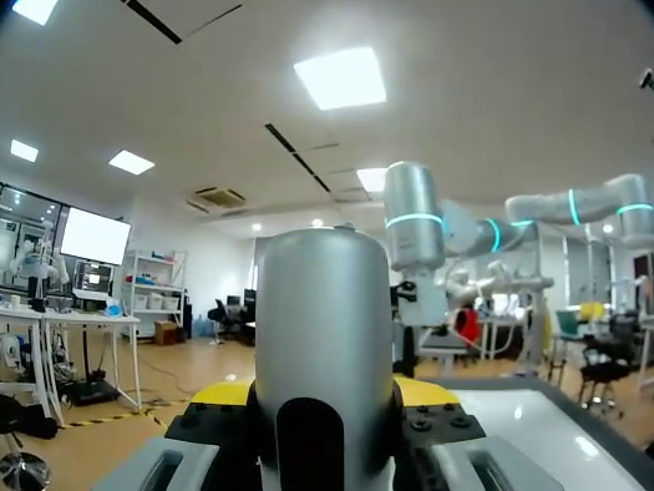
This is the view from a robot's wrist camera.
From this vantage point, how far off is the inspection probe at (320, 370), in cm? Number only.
7.1
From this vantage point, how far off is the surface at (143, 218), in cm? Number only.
402.5
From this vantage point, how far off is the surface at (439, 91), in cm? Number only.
178.4
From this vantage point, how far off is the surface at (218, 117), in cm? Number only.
223.9
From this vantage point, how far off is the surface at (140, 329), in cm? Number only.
357.2
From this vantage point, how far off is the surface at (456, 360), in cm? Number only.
366.2
